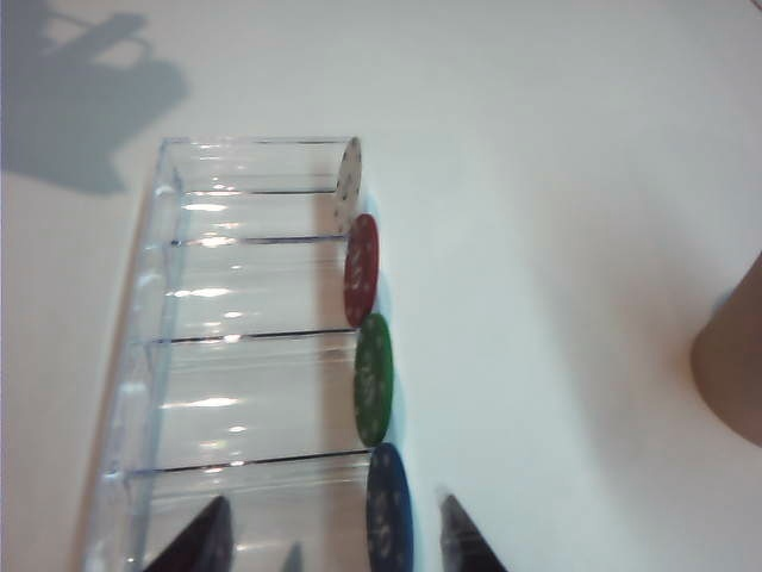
Which way, and how far, should the hand shift sideways to be centered on the tan paper cup at pixel (x=729, y=371)?
(A) 11.8 centimeters to the left (B) 11.8 centimeters to the right

B

Compute the distance along the gripper's forward axis from the finger tips to the tan paper cup at pixel (x=729, y=371).
(A) 16.0 centimeters (B) 33.7 centimeters (C) 7.6 centimeters

C

